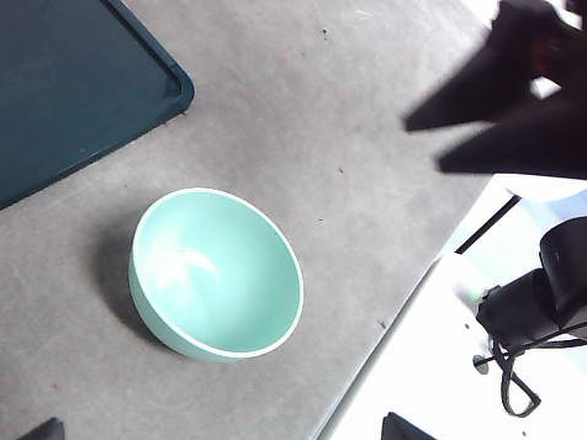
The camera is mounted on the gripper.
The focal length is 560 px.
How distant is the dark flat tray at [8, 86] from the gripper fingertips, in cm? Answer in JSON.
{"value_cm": 36.6}
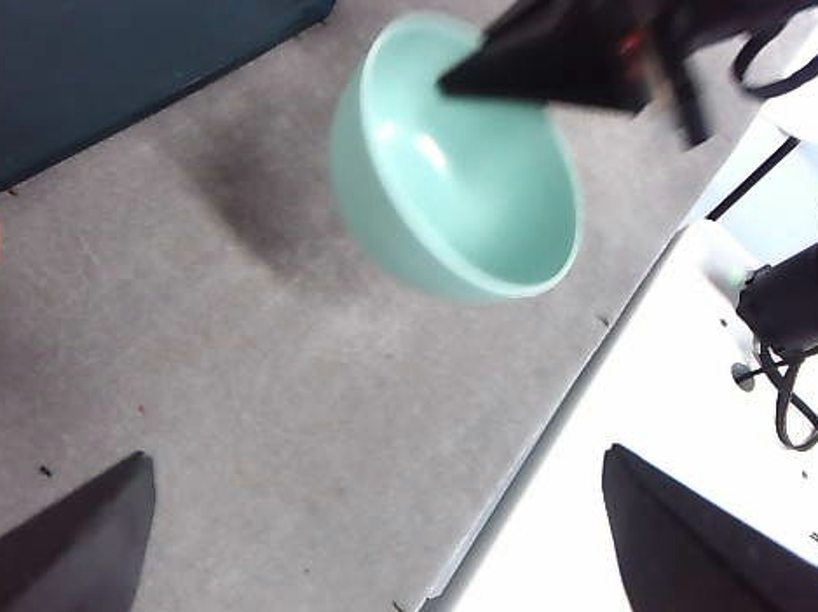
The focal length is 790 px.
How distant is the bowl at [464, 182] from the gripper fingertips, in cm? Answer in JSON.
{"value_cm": 28.5}
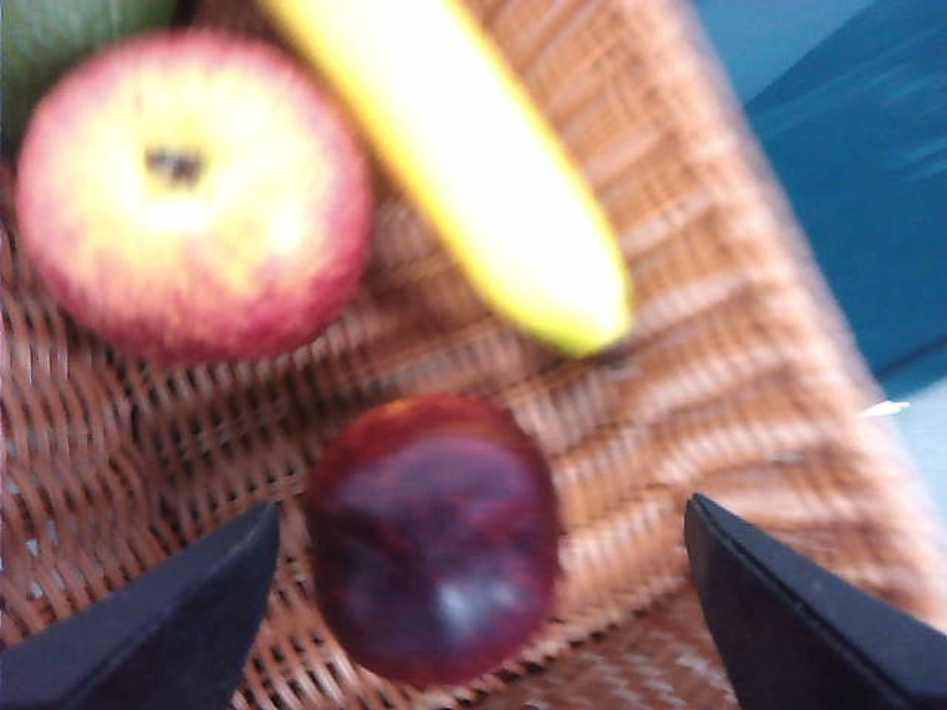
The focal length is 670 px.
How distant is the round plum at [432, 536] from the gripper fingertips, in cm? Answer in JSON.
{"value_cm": 1.3}
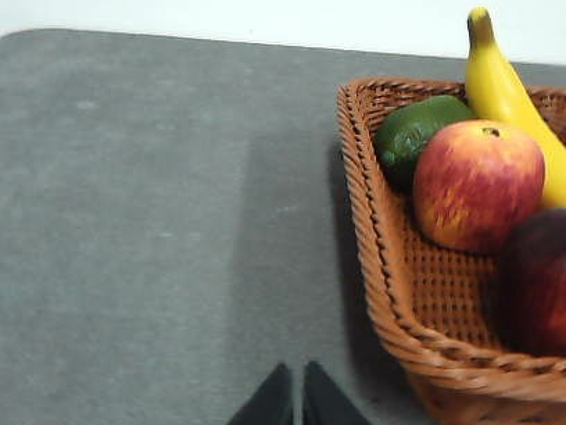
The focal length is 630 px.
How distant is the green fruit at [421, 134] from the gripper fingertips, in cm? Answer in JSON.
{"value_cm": 28.6}
